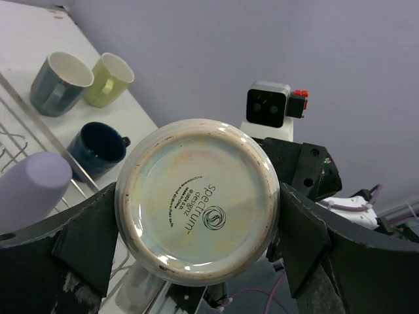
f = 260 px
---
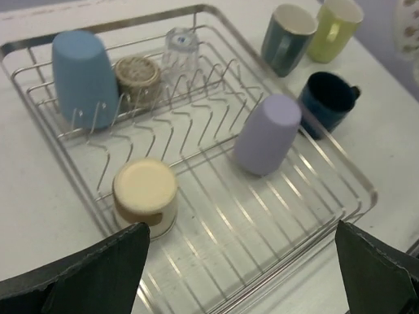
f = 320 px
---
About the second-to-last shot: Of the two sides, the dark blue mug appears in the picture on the left.
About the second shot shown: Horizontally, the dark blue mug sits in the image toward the right.
